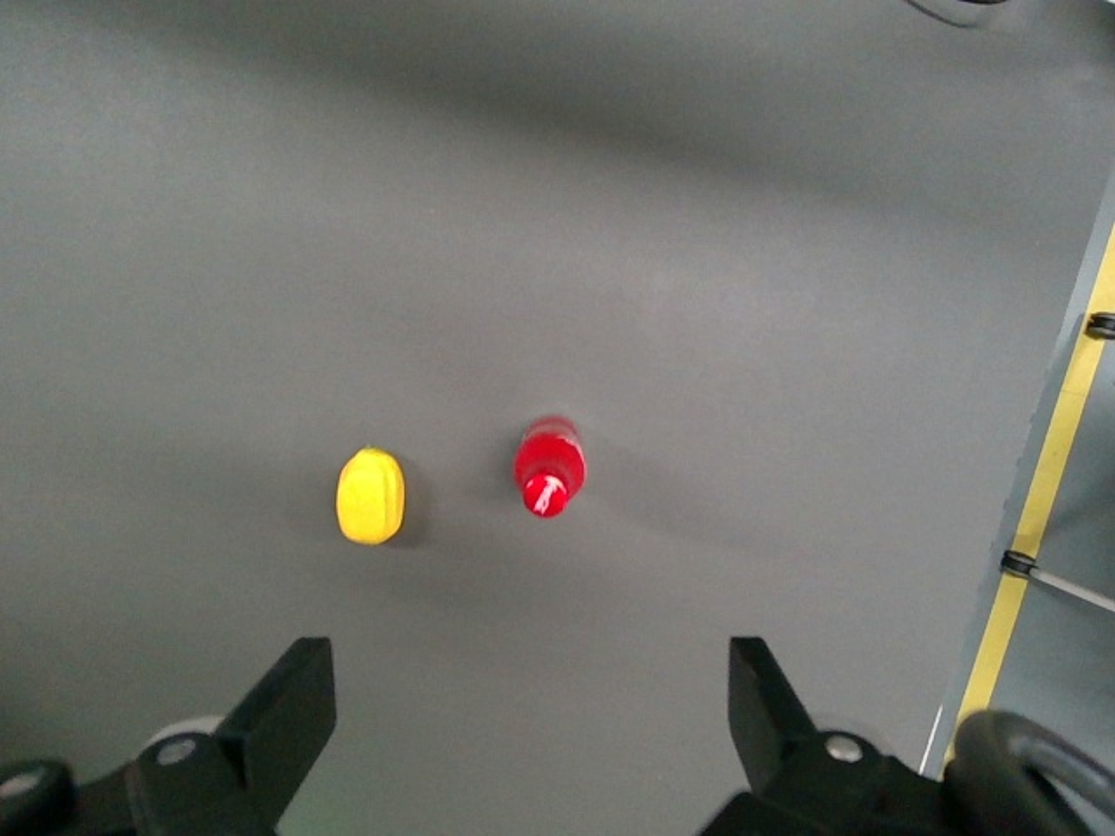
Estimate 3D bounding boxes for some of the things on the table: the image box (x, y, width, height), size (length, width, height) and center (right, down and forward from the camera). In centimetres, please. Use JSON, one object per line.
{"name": "red bottle", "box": [514, 416, 73, 101], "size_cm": [4.7, 3.7, 18.3], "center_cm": [-0.4, 2.8, 48.3]}
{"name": "yellow plastic object", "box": [336, 448, 68, 97], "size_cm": [7.4, 5.0, 4.1], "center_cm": [-15.2, 6.2, 55.9]}

